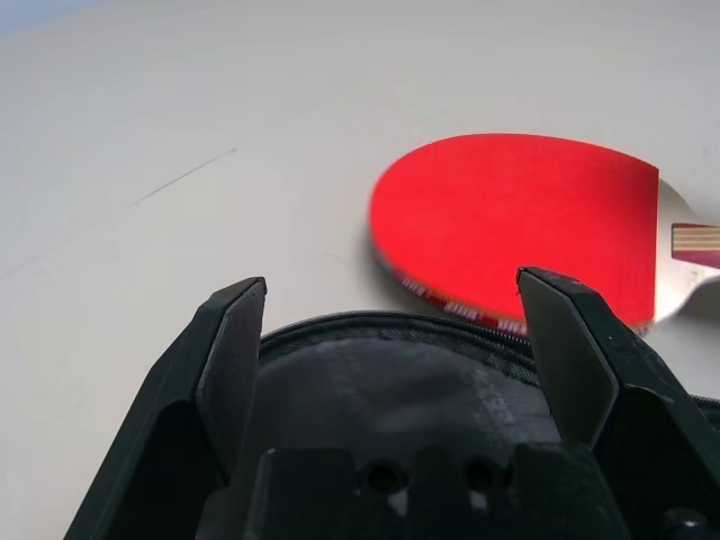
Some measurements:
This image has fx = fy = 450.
what is distance of pixel (x=414, y=519) to the camera
[inches] Roughly is fine. Leave out the unit.
2

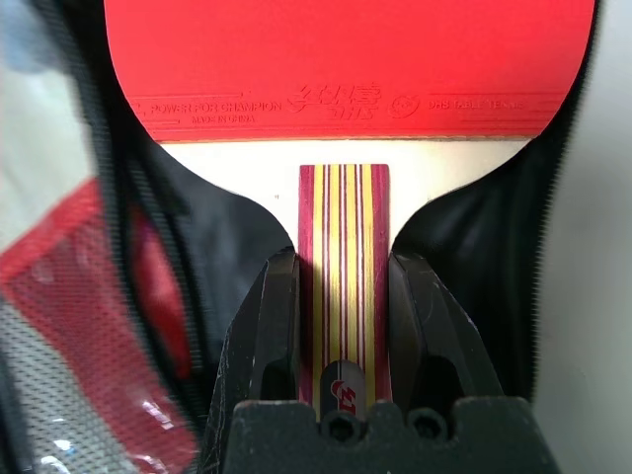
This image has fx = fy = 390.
what is distance of pixel (x=246, y=229) to the camera
[inches] Roughly is fine. Leave out the unit.
6

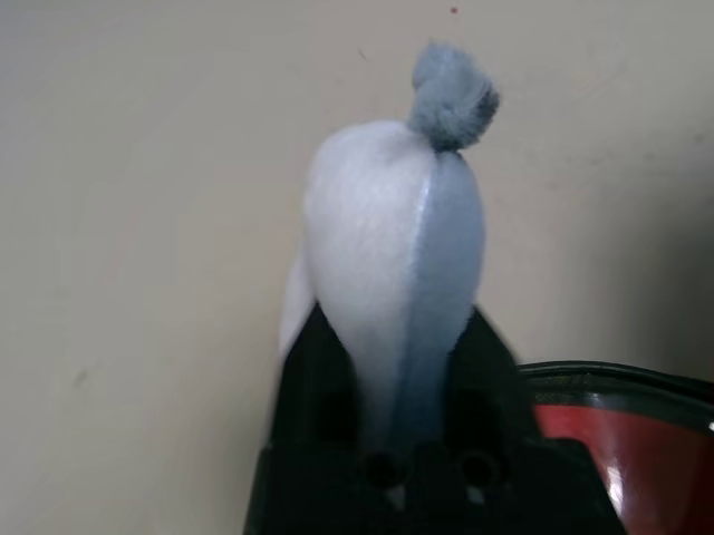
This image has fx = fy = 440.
what is distance of pixel (x=329, y=305) to the camera
[inches] Roughly is fine. Leave out the unit.
4

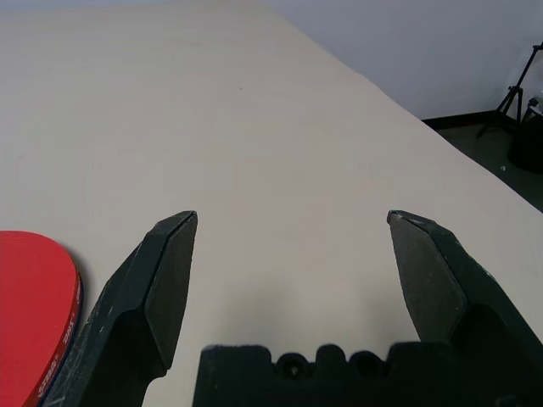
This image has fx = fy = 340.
what is distance of pixel (x=443, y=293) to the camera
[inches] Roughly is fine. Leave out the unit.
3

